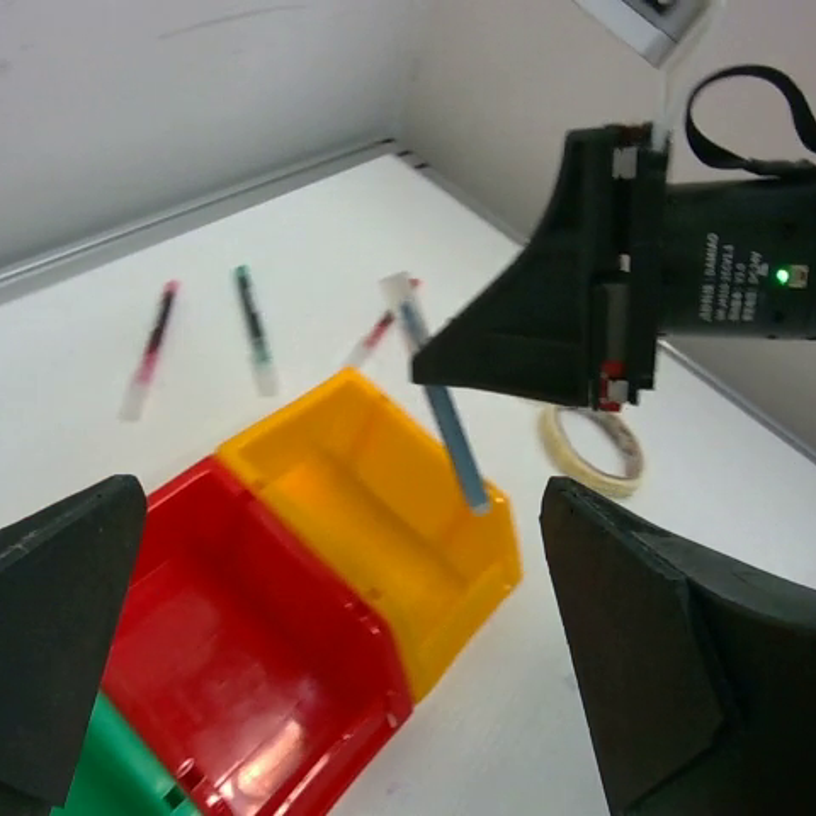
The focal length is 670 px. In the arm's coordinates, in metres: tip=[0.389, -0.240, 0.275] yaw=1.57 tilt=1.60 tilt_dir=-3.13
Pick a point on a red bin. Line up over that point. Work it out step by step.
Red bin: at (255, 675)
Going straight down, the gripper lands at: (230, 776)
Offset right in the picture: about 0.008 m
Offset up in the picture: about 0.054 m
Picture right, in the arm's axes = (cos(yaw), sin(yaw)) = (cos(1.57), sin(1.57)) = (0.001, 1.000)
Picture up, in the arm's axes = (-sin(yaw), cos(yaw)) = (-1.000, 0.001)
Move = offset right * picture right + offset up * picture up = 0.008 * (0.001, 1.000) + 0.054 * (-1.000, 0.001) = (-0.054, 0.008) m
New position = tip + move = (0.389, -0.240) + (-0.054, 0.008) = (0.335, -0.232) m
Distance to move = sqrt((-0.054)^2 + 0.008^2) = 0.055 m
Lined up before moving (within 0.02 m)? 0.055 >= 0.02, so no
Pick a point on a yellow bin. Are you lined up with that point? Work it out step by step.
Yellow bin: at (339, 463)
Going straight down, the gripper lands at: (230, 776)
Offset right in the picture: about 0.052 m
Offset up in the picture: about 0.210 m
Picture right, in the arm's axes = (cos(yaw), sin(yaw)) = (cos(1.57), sin(1.57)) = (0.001, 1.000)
Picture up, in the arm's axes = (-sin(yaw), cos(yaw)) = (-1.000, 0.001)
Move = offset right * picture right + offset up * picture up = 0.052 * (0.001, 1.000) + 0.210 * (-1.000, 0.001) = (-0.210, 0.052) m
New position = tip + move = (0.389, -0.240) + (-0.210, 0.052) = (0.179, -0.188) m
Distance to move = sqrt((-0.210)^2 + 0.052^2) = 0.216 m
Lined up (within 0.02 m)? 0.216 >= 0.02, so no
